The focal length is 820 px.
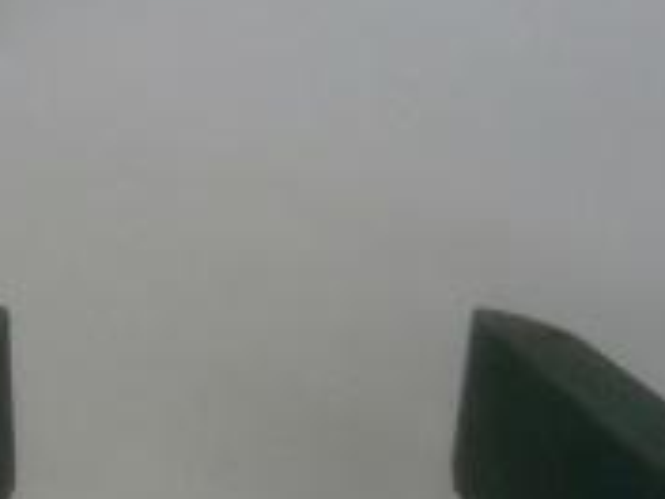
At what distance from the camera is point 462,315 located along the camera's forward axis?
10.45 inches

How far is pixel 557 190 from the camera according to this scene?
29.5 cm

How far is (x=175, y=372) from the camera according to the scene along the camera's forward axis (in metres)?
0.255

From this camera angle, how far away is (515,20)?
13.78 inches

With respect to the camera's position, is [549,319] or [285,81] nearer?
[549,319]

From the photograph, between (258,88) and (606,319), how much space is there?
15.6 cm

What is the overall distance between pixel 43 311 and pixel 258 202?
0.086 metres

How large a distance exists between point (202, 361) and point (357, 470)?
60 mm

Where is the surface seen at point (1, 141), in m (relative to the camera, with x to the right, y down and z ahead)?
(-0.136, -0.045, 0.325)

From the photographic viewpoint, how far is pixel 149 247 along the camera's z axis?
0.942 ft

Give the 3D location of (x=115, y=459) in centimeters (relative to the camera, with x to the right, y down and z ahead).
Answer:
(-6.5, 6.3, 23.6)

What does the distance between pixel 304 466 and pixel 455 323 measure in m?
0.066

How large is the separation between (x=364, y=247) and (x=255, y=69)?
0.103m

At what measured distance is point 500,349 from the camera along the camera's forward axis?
96 mm

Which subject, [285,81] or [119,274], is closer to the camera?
[119,274]

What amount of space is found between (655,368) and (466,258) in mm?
62

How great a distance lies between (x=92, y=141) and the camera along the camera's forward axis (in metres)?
0.322

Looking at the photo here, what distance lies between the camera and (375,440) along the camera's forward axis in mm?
240

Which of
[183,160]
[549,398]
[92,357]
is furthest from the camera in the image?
[183,160]

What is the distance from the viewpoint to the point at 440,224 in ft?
0.945

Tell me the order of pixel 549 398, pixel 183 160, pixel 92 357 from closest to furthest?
pixel 549 398, pixel 92 357, pixel 183 160

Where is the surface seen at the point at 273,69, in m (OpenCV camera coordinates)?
(-0.025, -0.072, 0.341)

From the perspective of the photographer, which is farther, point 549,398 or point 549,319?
point 549,319
